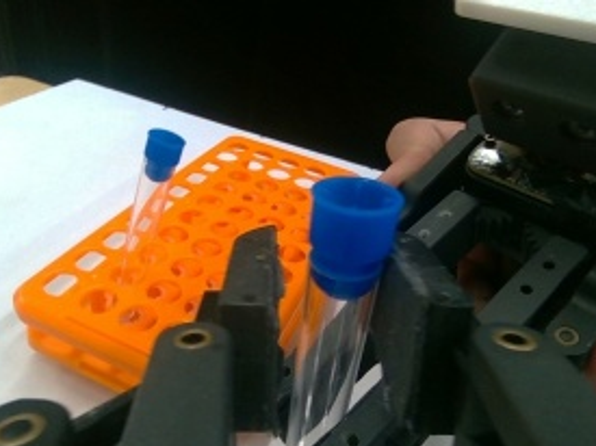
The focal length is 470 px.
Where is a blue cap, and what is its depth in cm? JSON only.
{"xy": [343, 191], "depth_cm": 8.8}
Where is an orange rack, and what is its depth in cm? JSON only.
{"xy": [98, 308], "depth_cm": 23.2}
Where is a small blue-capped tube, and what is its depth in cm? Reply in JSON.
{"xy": [165, 146], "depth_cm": 20.0}
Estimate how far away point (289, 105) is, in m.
1.10
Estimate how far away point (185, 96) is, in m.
1.22
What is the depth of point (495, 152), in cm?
15.2
